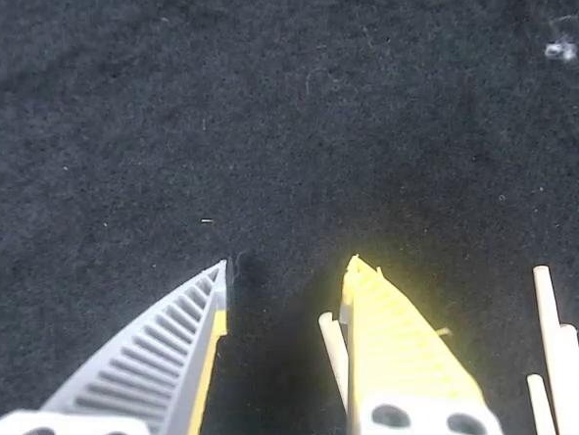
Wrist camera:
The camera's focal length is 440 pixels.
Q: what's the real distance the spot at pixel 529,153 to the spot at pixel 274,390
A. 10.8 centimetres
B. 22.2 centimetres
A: A
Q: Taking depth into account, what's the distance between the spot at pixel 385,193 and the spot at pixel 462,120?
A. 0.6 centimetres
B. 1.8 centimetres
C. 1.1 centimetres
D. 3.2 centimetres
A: D
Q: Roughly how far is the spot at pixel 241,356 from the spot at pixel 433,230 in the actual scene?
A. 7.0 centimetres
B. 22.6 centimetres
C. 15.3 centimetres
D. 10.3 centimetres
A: A
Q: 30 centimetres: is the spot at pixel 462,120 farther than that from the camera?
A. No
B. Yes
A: A
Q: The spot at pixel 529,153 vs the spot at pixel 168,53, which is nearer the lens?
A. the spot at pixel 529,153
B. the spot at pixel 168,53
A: B
